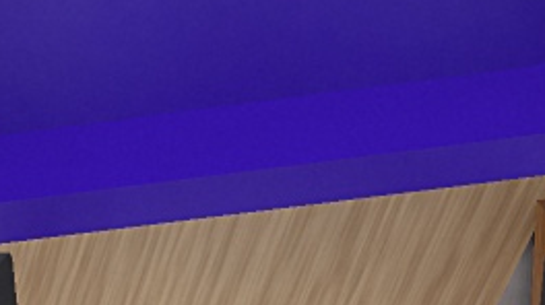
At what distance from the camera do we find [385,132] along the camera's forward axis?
13.7cm

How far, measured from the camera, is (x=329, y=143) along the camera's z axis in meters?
0.136

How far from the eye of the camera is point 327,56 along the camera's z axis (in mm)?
159

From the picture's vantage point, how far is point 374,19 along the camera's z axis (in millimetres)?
157

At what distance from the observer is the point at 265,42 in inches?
6.22
